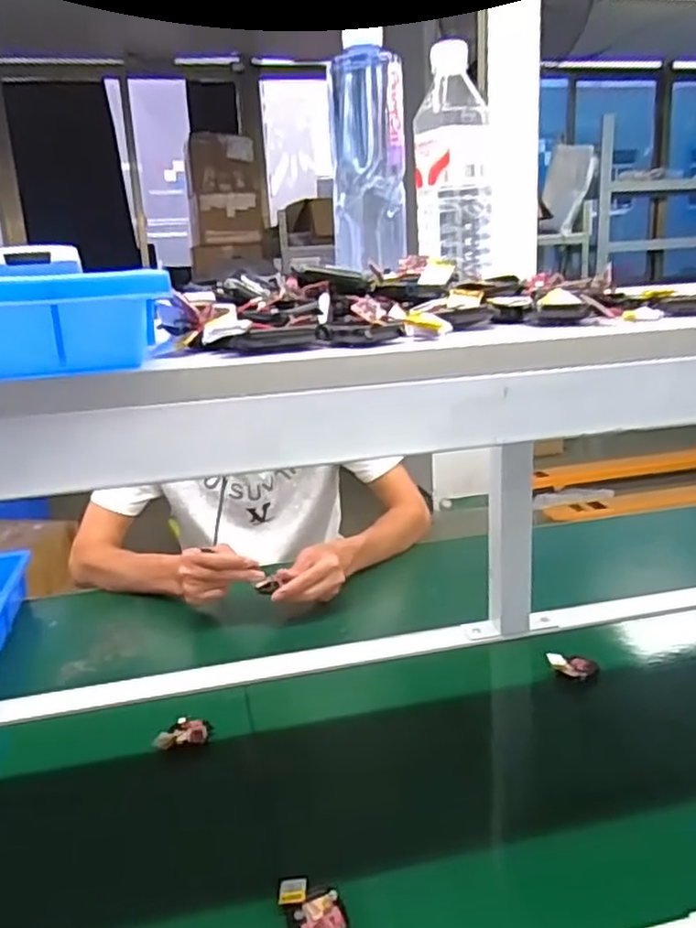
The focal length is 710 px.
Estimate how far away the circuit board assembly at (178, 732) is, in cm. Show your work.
Edges: (154, 739), (212, 730)
Real size ≈ 6.0 cm
Size in pixels = √((212 - 154)² + (739 - 730)²) = 59 px
Depth = focal length · real size / size in pixels = 710 · 6.0 / 59 = 72.2 cm
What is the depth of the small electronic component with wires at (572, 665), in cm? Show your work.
Edges: (547, 661), (599, 669)
Real size ≈ 6.0 cm
Size in pixels = √((599 - 547)² + (669 - 661)²) = 53 px
Depth = focal length · real size / size in pixels = 710 · 6.0 / 53 = 80.4 cm
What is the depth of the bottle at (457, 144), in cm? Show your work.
Edges: (453, 38), (462, 278)
Real size ≈ 22.2 cm
Size in pixels = √((462 - 453)² + (278 - 38)²) = 240 px
Depth = focal length · real size / size in pixels = 710 · 22.2 / 240 = 65.7 cm
